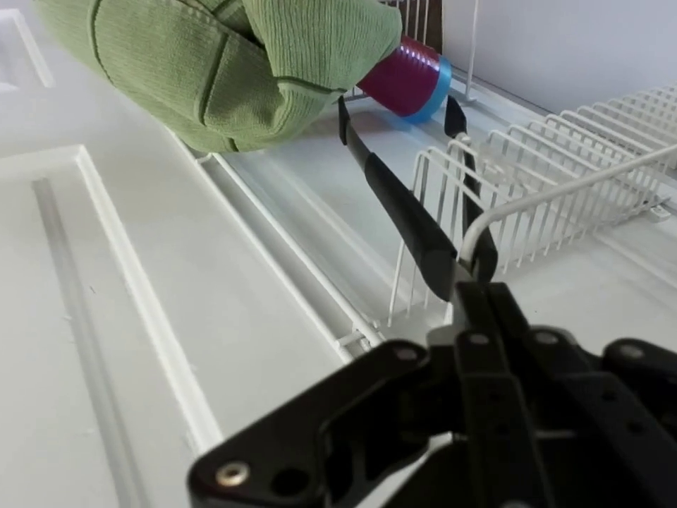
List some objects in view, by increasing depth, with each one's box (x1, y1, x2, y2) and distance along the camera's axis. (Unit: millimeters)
- green cloth: [34, 0, 402, 152]; 358 mm
- purple cup: [358, 36, 451, 123]; 506 mm

